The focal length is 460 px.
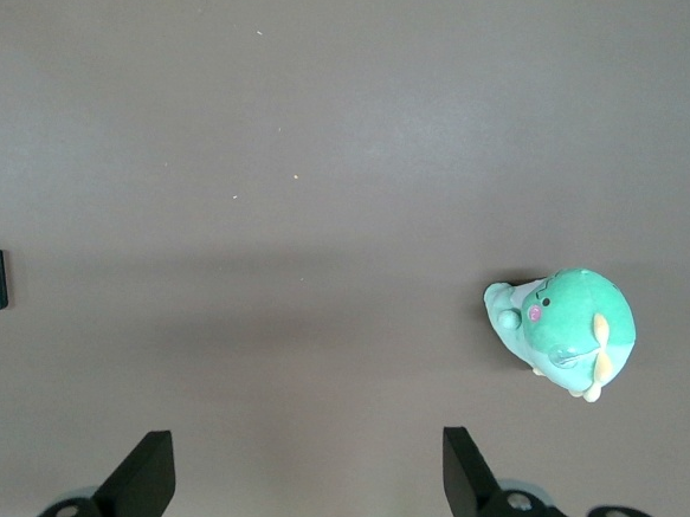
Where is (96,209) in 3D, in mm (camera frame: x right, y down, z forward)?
(-332, -65, 605)

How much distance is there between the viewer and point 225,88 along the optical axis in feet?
1.887

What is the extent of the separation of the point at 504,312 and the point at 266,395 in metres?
0.341

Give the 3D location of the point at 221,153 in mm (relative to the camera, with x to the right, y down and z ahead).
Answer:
(-158, -135, 588)

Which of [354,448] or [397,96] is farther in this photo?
[354,448]

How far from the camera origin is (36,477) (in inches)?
26.50

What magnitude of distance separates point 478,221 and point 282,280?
268mm

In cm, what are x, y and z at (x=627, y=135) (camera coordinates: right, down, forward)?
(34.8, -15.1, 56.7)

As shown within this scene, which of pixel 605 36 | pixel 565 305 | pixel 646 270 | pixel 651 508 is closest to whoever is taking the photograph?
pixel 565 305

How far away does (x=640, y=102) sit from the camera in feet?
1.840

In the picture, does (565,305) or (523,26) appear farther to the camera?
(523,26)

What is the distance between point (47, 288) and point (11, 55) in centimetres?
30.3

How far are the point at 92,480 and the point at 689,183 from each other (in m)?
0.920

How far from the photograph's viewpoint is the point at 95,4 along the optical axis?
565 mm

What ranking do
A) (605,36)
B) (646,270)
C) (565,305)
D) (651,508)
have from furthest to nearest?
(651,508) > (646,270) > (605,36) > (565,305)

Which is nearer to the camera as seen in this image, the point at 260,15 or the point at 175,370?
the point at 260,15

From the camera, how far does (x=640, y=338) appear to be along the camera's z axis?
607 mm

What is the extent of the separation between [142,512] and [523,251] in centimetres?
55.6

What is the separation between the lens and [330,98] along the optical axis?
57.3 cm

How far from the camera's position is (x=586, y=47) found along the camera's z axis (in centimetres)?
55.3

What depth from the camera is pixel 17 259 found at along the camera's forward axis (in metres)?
0.619

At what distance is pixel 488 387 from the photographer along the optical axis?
0.625m

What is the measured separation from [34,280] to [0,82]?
261 mm
